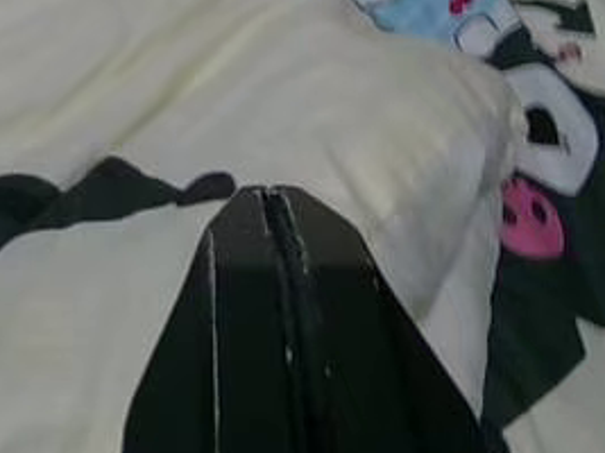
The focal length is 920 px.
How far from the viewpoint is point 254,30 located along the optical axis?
0.367m

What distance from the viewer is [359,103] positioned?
0.322 m

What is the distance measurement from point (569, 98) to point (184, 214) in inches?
9.61

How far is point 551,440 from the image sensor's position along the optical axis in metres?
0.360

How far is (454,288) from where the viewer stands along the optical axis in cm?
30.9

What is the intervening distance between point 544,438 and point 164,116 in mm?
181

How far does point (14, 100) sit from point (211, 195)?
0.096 metres

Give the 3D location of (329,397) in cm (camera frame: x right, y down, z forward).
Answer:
(0.2, 1.3, 7.7)

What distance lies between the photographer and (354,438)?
0.074 m

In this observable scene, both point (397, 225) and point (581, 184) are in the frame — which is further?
point (581, 184)

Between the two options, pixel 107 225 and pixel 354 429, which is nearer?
pixel 354 429

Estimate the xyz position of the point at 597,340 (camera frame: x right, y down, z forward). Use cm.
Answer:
(11.6, 4.4, 39.2)

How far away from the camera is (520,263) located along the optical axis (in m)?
0.399

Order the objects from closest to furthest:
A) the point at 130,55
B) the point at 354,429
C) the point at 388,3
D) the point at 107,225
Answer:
the point at 354,429 → the point at 107,225 → the point at 130,55 → the point at 388,3

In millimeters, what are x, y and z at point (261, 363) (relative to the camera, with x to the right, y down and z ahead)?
(-4, 11, 80)

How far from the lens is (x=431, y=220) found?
0.297 metres

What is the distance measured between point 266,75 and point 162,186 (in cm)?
6.6

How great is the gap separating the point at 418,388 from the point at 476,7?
0.428m

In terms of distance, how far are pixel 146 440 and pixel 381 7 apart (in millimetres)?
422

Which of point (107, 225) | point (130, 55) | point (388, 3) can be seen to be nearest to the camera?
point (107, 225)

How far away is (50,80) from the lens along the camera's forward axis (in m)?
0.345

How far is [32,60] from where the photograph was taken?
1.146 feet

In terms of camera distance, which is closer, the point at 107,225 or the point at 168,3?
the point at 107,225
